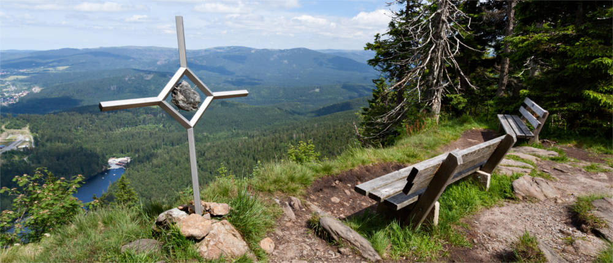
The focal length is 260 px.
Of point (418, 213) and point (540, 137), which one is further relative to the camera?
point (540, 137)

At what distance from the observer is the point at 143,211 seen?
2.97 m

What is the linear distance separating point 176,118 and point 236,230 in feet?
4.23

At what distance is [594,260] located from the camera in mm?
2367

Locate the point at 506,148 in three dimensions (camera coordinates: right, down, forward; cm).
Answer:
(263, 22, 348)

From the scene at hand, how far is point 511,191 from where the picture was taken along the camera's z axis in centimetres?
375

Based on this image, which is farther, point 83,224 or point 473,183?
point 473,183

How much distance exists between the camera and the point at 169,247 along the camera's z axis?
7.73ft

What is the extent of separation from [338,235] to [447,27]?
277 inches

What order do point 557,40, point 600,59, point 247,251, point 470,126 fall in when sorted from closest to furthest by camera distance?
point 247,251, point 600,59, point 557,40, point 470,126

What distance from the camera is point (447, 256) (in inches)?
102

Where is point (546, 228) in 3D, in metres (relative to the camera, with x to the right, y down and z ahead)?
(2.70, 1.09, 2.97)

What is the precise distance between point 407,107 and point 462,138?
182cm

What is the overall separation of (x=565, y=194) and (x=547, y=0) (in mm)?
5748

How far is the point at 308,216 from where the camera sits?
338 centimetres

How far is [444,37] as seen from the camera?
730 centimetres

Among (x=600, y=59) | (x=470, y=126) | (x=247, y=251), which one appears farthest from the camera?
(x=470, y=126)

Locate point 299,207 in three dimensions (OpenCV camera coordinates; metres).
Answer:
(-0.09, 1.02, 3.55)

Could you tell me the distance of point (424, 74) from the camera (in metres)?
10.1

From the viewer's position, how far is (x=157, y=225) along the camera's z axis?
2580mm

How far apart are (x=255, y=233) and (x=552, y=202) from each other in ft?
12.7

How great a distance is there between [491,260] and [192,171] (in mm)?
3081

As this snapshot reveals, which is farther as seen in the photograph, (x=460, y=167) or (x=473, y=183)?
(x=473, y=183)
